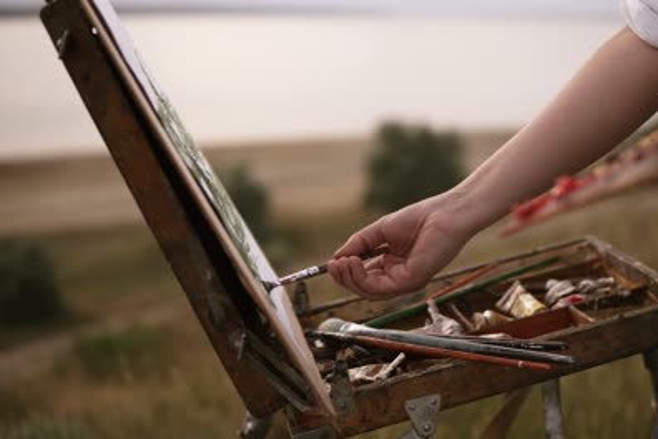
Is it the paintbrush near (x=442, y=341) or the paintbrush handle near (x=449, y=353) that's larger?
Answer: paintbrush
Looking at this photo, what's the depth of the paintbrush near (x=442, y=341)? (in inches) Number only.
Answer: 45.5
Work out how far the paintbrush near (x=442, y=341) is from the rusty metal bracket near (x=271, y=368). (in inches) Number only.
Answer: 5.9
